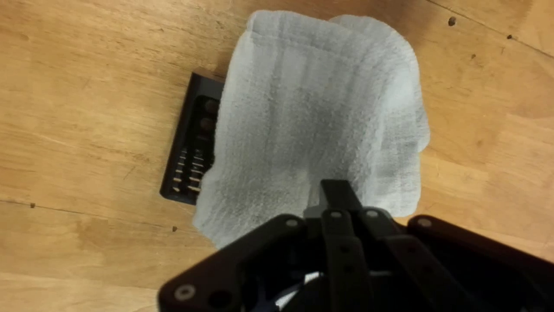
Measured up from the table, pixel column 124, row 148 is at 0.00 m.
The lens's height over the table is 0.32 m.
